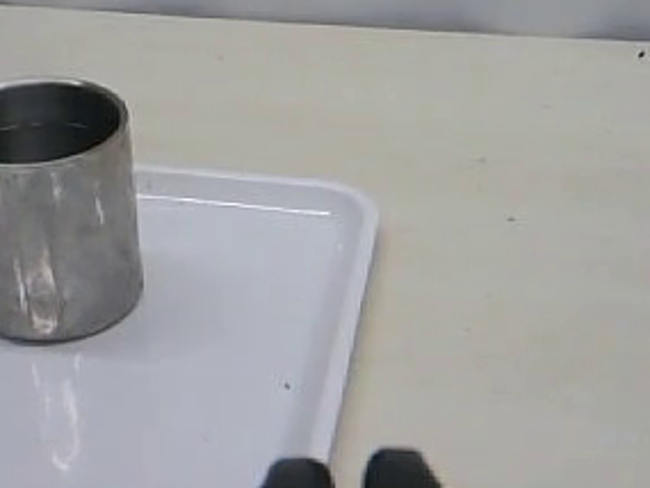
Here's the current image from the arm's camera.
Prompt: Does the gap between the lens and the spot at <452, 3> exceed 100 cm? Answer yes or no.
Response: no

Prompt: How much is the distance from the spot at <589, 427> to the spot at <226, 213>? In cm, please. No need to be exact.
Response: 20 cm

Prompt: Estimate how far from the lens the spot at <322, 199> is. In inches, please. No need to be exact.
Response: 20 in

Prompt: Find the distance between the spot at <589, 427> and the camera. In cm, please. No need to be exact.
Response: 40 cm

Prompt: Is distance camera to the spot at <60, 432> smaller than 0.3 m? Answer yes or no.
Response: no

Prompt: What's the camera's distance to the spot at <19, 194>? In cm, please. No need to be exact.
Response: 39 cm

